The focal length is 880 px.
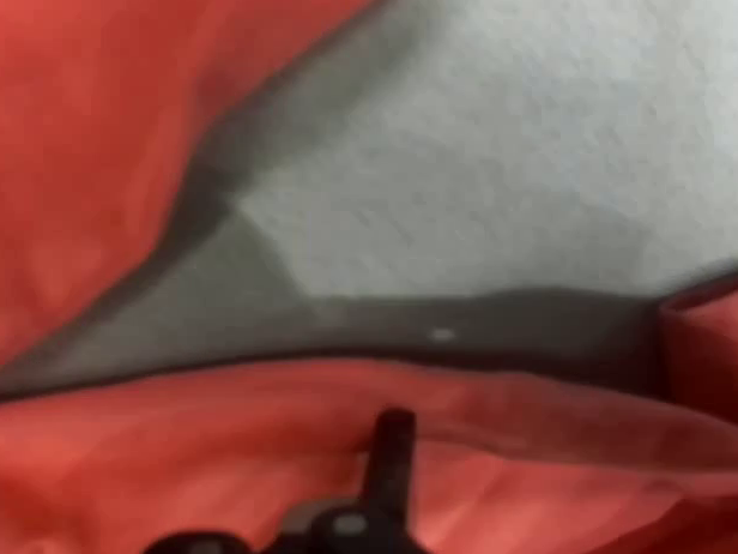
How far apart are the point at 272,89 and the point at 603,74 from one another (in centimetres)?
5.3

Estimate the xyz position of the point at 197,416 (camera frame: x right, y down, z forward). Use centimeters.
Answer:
(-3.0, 2.5, 15.6)

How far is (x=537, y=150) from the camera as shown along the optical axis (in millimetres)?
149

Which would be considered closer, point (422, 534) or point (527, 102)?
point (527, 102)

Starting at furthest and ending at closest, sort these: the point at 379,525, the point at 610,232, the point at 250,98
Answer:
the point at 610,232
the point at 250,98
the point at 379,525

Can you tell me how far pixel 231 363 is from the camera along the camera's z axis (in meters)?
0.163

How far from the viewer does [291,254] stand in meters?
0.153

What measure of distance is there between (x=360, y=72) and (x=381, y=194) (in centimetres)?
2.1

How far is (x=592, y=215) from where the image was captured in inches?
6.17

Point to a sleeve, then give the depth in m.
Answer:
[542, 491], 0.167 m

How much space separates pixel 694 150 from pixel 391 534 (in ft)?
0.285

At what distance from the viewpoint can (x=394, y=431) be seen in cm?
14.8

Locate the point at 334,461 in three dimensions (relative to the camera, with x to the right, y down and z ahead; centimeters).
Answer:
(-0.6, 3.5, 16.4)

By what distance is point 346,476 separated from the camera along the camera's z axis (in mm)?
166

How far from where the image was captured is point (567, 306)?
167mm

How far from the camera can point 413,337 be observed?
0.544 ft

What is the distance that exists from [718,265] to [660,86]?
41mm

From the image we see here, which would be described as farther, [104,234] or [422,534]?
[422,534]
